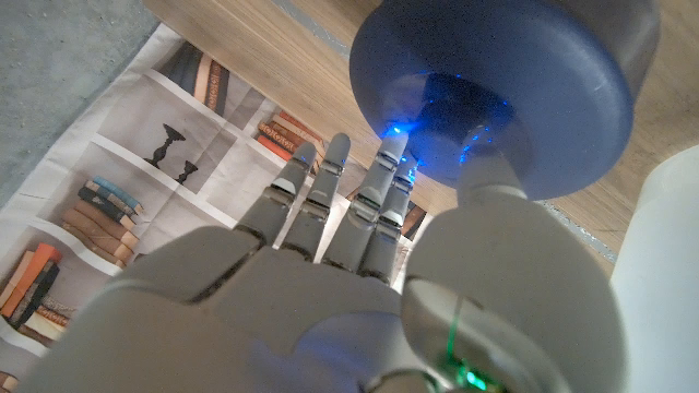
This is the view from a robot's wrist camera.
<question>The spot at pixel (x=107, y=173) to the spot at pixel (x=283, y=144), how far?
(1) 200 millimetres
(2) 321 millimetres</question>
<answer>(2) 321 millimetres</answer>
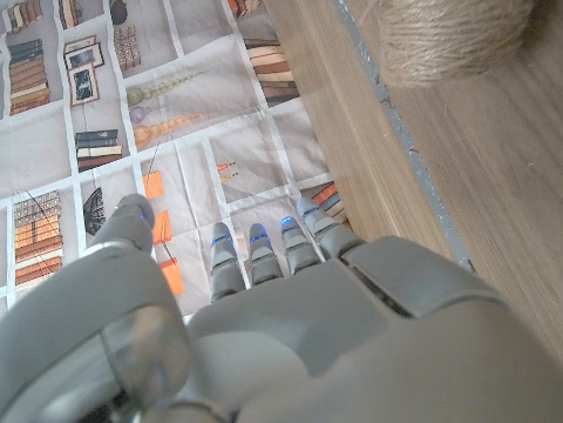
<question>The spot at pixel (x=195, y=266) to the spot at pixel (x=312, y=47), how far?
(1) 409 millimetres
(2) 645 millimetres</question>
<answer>(1) 409 millimetres</answer>
